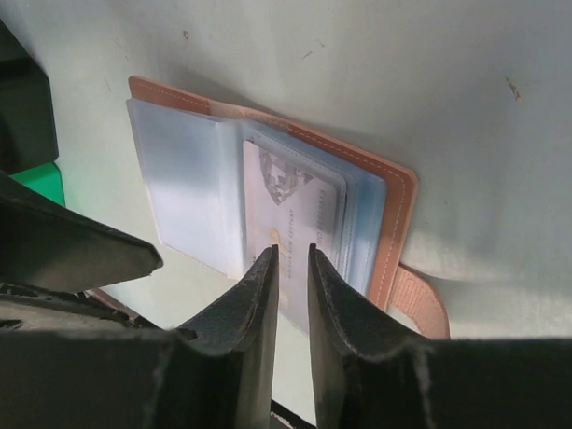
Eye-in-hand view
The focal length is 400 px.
**Question:** What's the length of the vector from the point at x=448, y=170 to the credit card at x=289, y=207?
Options: 7 cm | 4 cm
**Answer:** 7 cm

**Question:** Camera-to-credit card at x=289, y=207 range?
Options: 17 cm | 36 cm
**Answer:** 17 cm

**Question:** How far away does the point at x=493, y=119 sit from the point where this was shot?
Options: 29 cm | 11 cm | 18 cm | 7 cm
**Answer:** 11 cm

**Question:** Which object, the point at x=307, y=355 or the point at x=462, y=325, has more distance to the camera?
Options: the point at x=462, y=325 | the point at x=307, y=355
**Answer:** the point at x=307, y=355

**Question:** What is the direct line distance between the point at x=307, y=355 and the point at x=462, y=325?
Options: 11 cm | 7 cm
**Answer:** 11 cm

